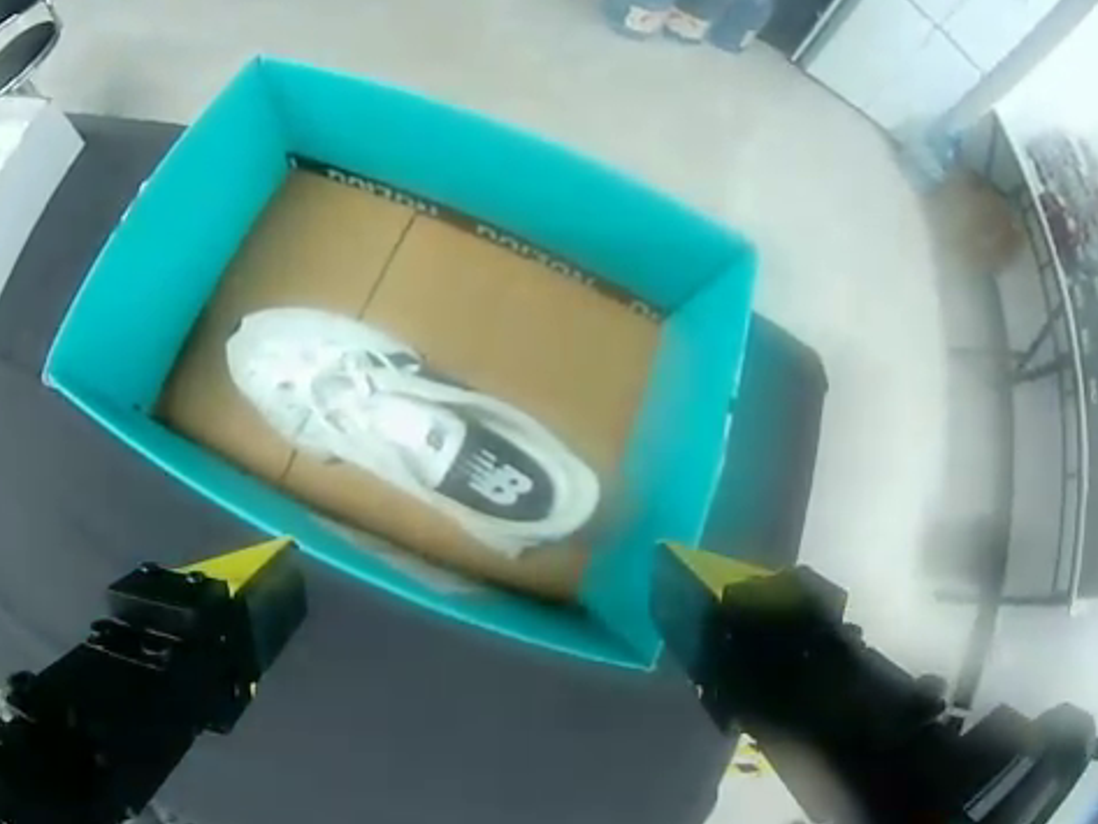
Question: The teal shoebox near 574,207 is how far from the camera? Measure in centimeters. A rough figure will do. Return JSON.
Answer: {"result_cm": 35}

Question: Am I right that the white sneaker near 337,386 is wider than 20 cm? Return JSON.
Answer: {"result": false}

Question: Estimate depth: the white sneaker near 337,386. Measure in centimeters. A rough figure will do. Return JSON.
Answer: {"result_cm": 31}

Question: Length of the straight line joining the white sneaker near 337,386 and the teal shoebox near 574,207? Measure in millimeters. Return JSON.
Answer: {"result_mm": 213}

